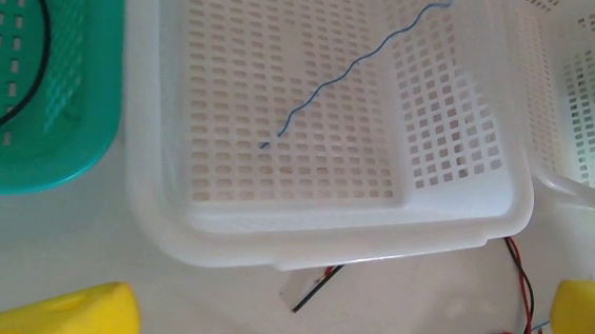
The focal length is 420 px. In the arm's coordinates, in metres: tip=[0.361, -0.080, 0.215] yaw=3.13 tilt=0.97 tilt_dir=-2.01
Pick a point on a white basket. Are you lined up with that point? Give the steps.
White basket: pixel (316, 239)
Spot straight below the gripper: (174, 315)
Offset right in the image: about 0.042 m
Offset up in the image: about 0.033 m
Image right, in the arm's axes = (cos(yaw), sin(yaw)) = (cos(3.13), sin(3.13)) = (-1.000, 0.012)
Image up, in the arm's axes = (-sin(yaw), cos(yaw)) = (-0.012, -1.000)
Move = offset right * image right + offset up * image up = 0.042 * (-1.000, 0.012) + 0.033 * (-0.012, -1.000) = (-0.042, -0.032) m
Goal = tip + move = (0.361, -0.080) + (-0.042, -0.032) = (0.319, -0.112) m
Distance to move = sqrt((-0.042)^2 + (-0.032)^2) = 0.053 m
Lined up (within 0.02 m)? 0.053 >= 0.02, so no
